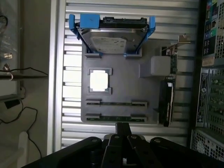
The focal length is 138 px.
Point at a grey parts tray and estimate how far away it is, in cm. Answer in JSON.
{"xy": [119, 70], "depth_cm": 33.8}
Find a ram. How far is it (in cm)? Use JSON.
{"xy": [115, 118], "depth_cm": 34.1}
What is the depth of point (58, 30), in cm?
35.1
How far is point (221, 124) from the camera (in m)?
0.28
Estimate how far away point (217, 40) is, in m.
0.28
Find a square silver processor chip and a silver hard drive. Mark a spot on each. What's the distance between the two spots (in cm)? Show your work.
Square silver processor chip: pixel (99, 80), depth ≈ 32.7 cm
Silver hard drive: pixel (111, 40), depth ≈ 23.0 cm
Offset in the image plane ≈ 6.8 cm
Depth offset = 32.7 - 23.0 = 9.7 cm
Straight-line distance = sqrt(offset in the image plane^2 + depth offset^2) = sqrt(6.8^2 + 9.7^2) = 11.8 cm
